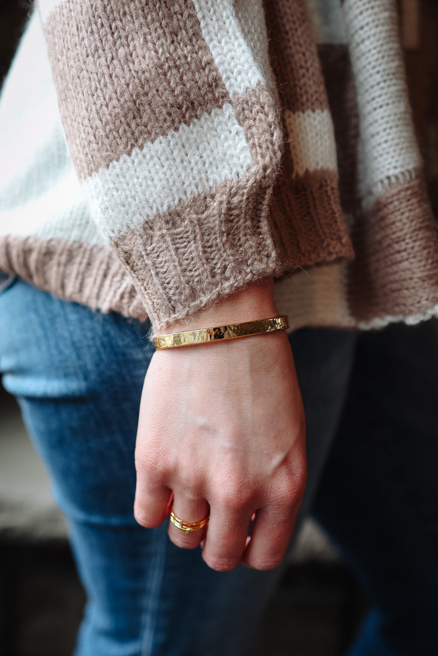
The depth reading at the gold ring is 330 mm.
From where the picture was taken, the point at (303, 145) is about 323 mm away.
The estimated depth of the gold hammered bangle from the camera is 300 mm.
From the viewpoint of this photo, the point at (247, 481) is 306 mm away.
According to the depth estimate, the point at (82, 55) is 291 mm from the camera.
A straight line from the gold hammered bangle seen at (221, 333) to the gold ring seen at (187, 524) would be 104 mm long.
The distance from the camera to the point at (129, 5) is 284 mm.
